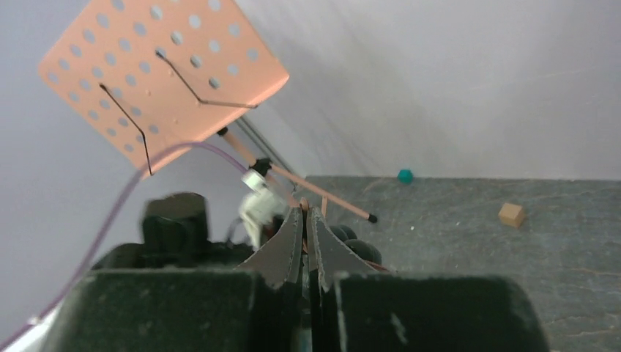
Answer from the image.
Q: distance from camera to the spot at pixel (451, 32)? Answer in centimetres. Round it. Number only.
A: 50
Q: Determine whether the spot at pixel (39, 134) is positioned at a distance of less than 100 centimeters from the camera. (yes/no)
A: yes
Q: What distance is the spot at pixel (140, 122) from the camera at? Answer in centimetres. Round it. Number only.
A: 59
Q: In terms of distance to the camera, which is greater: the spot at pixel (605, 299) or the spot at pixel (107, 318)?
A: spot at pixel (605, 299)
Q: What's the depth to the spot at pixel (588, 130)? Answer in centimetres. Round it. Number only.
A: 50
